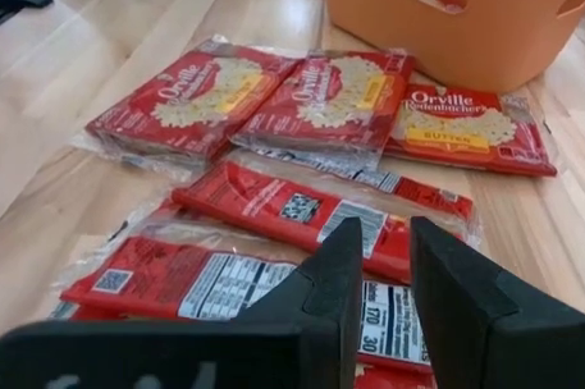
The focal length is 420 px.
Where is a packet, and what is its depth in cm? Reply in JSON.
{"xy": [462, 127], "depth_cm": 32.9}
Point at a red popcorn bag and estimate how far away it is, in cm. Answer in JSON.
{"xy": [167, 127], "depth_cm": 29.3}
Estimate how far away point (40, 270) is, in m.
0.22
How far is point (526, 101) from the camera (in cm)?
37.7
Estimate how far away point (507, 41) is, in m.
0.35
